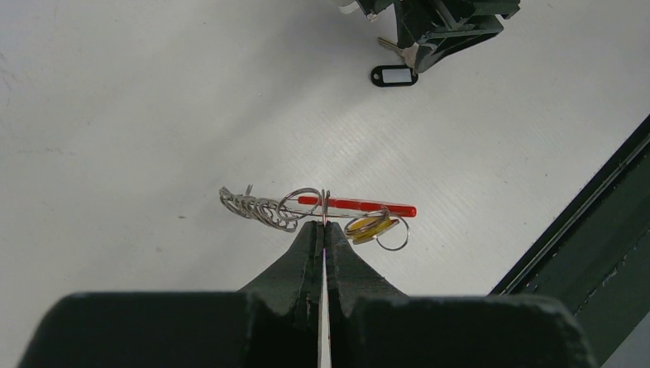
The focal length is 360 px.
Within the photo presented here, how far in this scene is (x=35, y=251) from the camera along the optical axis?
312 millimetres

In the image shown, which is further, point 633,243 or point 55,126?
point 633,243

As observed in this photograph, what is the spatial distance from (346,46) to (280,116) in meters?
0.10

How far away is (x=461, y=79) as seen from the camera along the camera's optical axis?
0.37m

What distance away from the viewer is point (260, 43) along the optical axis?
34.4cm

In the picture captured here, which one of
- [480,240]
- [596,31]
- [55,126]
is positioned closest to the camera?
[55,126]

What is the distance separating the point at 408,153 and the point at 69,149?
31.3 centimetres

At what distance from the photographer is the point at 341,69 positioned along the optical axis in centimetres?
35.4

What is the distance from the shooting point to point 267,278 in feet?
0.28

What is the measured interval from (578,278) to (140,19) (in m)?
0.52

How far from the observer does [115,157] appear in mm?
323

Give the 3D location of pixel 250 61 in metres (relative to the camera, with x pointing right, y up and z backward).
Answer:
(-0.070, 0.116, -0.342)

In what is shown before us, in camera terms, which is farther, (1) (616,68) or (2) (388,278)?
(1) (616,68)

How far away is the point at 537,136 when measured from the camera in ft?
1.25

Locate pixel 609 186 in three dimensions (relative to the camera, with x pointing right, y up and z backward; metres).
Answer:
(0.321, -0.003, -0.397)

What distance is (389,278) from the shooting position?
35.5 centimetres

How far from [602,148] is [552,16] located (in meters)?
0.16
